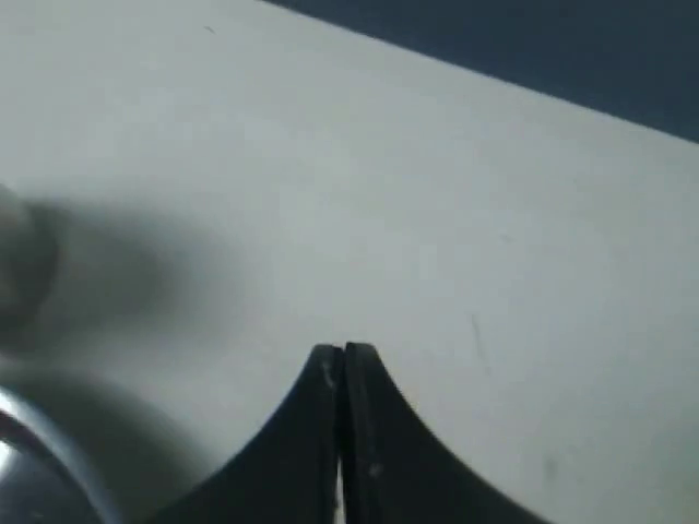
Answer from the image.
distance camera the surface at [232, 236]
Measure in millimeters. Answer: 259
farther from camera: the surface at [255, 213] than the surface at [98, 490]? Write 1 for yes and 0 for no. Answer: 1
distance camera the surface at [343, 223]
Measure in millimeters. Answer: 262
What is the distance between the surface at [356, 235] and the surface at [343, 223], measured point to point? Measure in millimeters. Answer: 9
